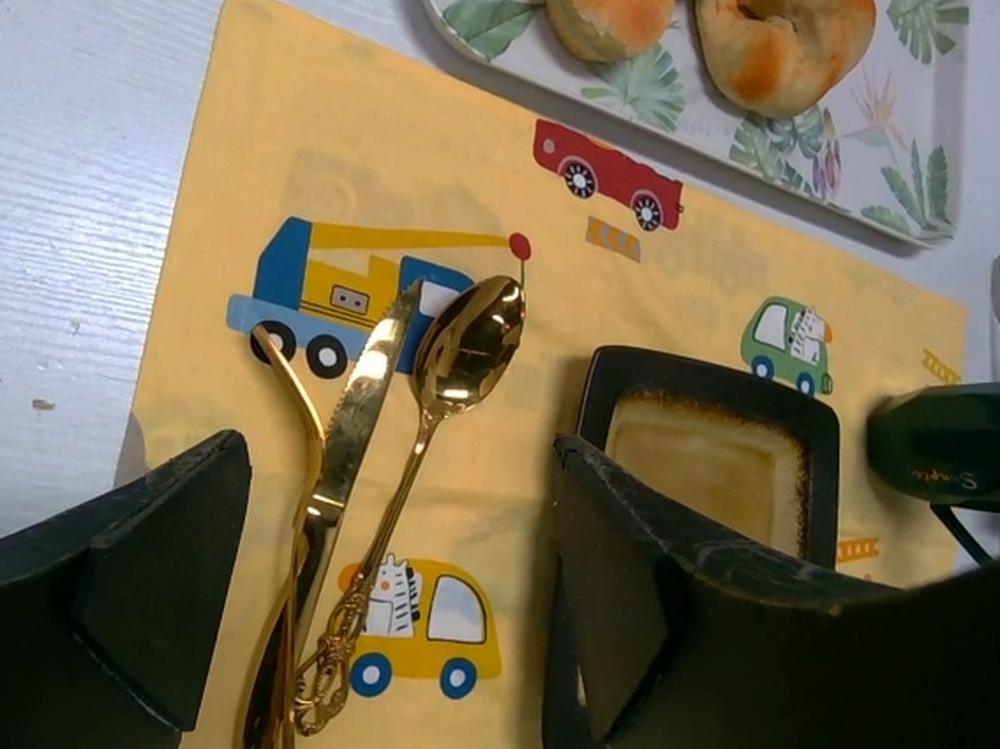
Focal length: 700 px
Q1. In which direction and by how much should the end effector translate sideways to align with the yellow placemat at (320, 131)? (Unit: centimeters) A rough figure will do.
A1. left: 4

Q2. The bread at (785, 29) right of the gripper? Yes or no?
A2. Yes

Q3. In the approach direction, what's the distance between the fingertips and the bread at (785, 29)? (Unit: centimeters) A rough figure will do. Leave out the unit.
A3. 31

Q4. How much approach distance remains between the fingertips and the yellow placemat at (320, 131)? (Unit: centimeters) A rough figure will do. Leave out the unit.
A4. 18

